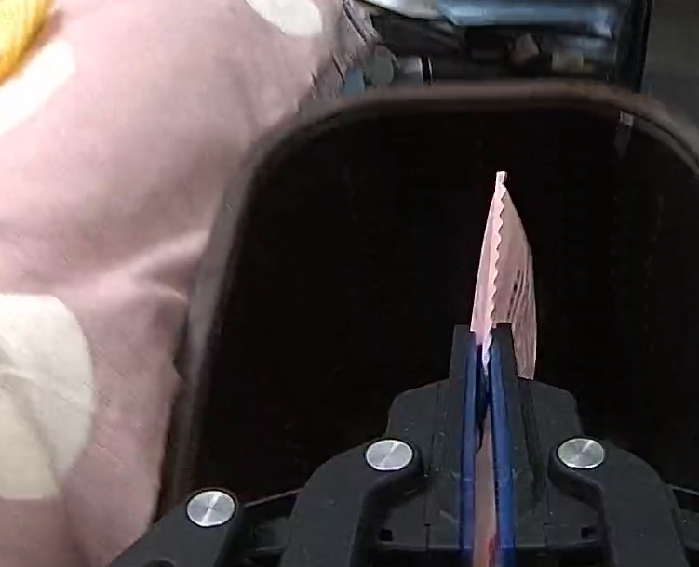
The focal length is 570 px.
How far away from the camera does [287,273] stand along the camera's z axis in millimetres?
263

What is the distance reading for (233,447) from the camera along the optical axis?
20.0cm

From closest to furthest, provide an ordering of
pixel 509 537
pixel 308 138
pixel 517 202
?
pixel 509 537, pixel 308 138, pixel 517 202

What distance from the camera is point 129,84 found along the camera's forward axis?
0.241 meters

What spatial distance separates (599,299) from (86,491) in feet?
0.953

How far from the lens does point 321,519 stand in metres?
0.072

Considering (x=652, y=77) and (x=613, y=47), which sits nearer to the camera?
(x=613, y=47)

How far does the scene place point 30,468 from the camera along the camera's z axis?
13.5 cm

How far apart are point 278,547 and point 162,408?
0.329 ft

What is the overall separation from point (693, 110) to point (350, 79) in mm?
1226

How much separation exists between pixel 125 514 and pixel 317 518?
9.4 centimetres

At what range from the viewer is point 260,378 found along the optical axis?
0.754 ft

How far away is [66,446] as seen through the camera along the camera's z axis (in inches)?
5.47

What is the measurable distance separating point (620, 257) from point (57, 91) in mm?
300

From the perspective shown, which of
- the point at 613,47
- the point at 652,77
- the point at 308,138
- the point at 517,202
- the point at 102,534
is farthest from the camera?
the point at 652,77

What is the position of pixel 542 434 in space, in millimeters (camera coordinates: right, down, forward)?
(30, 25, 88)

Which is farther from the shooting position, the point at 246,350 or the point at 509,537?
the point at 246,350

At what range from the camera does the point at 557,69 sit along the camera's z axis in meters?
0.623

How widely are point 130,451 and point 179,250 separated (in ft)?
0.303

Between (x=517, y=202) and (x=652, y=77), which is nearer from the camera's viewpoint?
(x=517, y=202)

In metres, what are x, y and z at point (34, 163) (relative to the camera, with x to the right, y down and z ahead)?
(-0.128, -0.042, 0.202)

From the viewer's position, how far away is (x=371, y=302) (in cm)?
35.4

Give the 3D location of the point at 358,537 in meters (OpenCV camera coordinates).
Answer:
(0.000, 0.032, 0.068)
